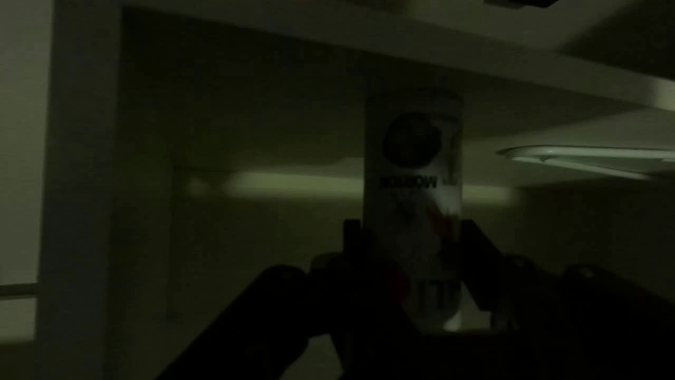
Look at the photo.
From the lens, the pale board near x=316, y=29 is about 4 inches away.
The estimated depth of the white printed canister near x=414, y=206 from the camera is 5 inches.
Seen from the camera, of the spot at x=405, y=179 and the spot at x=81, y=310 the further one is the spot at x=405, y=179.
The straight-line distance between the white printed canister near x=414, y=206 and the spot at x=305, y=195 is 14 inches.
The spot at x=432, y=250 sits 5 inches from the camera.
